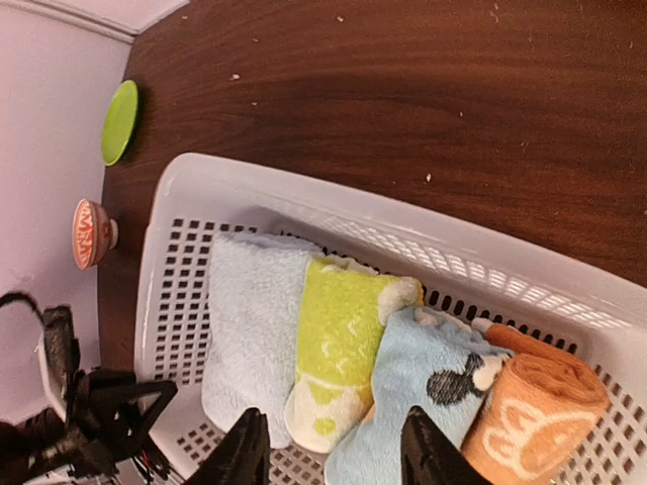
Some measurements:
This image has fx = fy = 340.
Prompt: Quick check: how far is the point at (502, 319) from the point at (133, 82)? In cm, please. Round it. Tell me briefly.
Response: Estimated: 59 cm.

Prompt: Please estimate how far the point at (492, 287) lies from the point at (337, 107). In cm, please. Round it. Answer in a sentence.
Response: The distance is about 19 cm.

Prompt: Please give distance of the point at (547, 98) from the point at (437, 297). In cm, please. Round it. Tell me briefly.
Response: About 16 cm, straight-line.

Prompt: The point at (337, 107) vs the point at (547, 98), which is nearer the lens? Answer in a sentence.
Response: It looks like the point at (547, 98) is nearer.

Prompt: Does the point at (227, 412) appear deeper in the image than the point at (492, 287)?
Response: yes

